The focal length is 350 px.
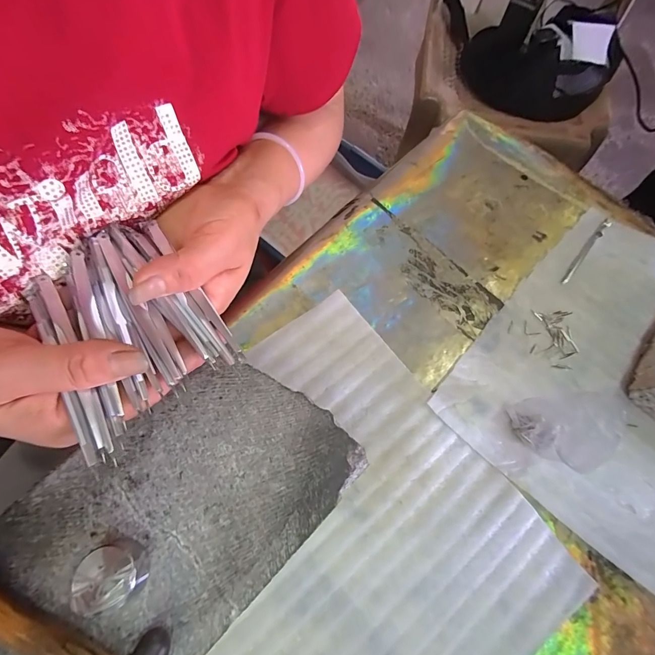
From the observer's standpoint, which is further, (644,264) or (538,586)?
(644,264)

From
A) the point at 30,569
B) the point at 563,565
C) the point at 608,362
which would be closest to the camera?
the point at 30,569

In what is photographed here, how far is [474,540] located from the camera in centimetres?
27.3

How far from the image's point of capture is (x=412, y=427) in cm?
30.5

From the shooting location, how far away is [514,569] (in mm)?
269

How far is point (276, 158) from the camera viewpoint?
0.288 metres

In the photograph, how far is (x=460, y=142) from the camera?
44.2cm

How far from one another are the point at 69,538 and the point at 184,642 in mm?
96

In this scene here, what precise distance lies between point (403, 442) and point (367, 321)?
4.60 inches

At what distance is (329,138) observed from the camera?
0.345 metres

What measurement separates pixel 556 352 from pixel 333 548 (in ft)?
0.890

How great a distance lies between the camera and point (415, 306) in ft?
1.147

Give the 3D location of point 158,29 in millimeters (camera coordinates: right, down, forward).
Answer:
(-85, -149, 176)

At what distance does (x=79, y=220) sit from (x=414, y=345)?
275 millimetres

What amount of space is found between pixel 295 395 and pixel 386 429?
0.099 meters

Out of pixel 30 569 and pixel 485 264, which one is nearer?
pixel 30 569

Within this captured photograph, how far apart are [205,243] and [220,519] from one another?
0.574 ft

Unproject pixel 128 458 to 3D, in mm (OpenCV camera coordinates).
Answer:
(-136, 90, 237)

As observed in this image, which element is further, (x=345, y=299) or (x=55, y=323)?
(x=345, y=299)

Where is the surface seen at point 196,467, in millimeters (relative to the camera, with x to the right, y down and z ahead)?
(-89, 96, 236)

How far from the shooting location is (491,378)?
32.4 centimetres

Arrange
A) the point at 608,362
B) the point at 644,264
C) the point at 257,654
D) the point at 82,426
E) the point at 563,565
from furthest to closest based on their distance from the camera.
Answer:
the point at 644,264 → the point at 608,362 → the point at 563,565 → the point at 257,654 → the point at 82,426

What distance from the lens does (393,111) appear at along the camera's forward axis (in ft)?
4.140
